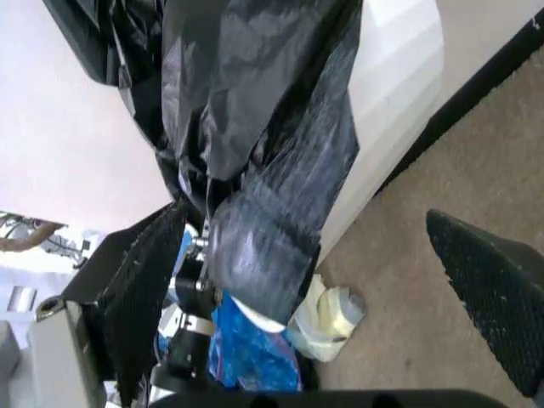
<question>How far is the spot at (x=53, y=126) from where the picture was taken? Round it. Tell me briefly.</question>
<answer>Looks like 19 inches.</answer>
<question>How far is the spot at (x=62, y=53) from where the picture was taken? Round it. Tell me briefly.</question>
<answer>Looks like 16 inches.</answer>
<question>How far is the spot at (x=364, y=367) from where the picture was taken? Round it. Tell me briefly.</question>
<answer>Looks like 26 inches.</answer>
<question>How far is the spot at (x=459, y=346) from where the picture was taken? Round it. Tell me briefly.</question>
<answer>Looks like 19 inches.</answer>
